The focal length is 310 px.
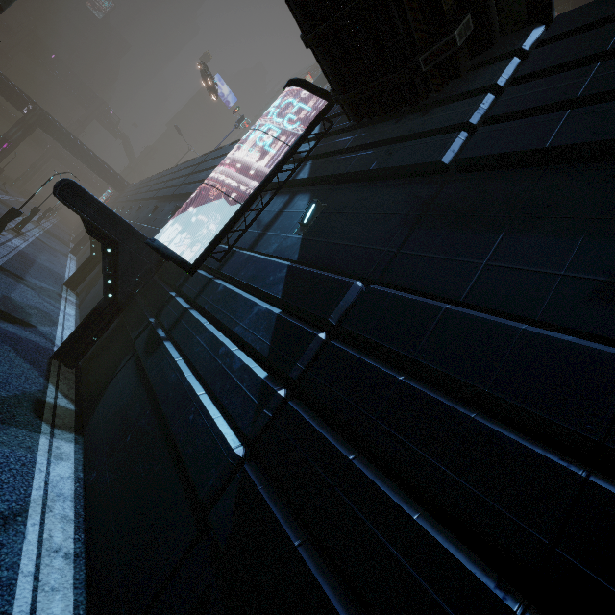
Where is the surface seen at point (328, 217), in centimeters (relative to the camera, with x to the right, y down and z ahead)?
(43, -189, 646)

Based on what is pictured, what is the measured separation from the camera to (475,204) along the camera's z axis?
4.27 meters

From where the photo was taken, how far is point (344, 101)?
7309 mm

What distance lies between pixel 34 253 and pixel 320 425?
89.6ft

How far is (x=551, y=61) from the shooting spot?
473 cm

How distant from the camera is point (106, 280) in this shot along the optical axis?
1024 cm

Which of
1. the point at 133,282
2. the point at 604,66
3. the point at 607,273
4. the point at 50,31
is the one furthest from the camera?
the point at 50,31

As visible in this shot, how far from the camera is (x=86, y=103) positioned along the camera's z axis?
7856 cm

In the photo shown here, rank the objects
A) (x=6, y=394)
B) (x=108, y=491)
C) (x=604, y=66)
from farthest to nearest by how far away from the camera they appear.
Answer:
1. (x=6, y=394)
2. (x=108, y=491)
3. (x=604, y=66)

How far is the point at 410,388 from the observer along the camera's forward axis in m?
3.10

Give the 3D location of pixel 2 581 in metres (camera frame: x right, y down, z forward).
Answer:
(-3.91, 3.51, 3.94)

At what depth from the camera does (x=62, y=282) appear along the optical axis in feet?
64.4

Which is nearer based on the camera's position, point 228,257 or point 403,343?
point 403,343

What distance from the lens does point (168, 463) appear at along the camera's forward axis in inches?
196

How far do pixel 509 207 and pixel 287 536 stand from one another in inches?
179

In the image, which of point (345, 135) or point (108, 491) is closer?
point (108, 491)

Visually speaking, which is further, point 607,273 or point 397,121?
point 397,121

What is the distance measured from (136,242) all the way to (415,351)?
10.2 metres

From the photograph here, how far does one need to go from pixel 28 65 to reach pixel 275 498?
118880 mm

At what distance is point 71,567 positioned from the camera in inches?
183

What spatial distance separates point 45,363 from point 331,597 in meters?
10.7

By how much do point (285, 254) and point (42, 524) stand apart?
622 cm

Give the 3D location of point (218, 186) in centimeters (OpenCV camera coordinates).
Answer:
(-371, -503, 1282)
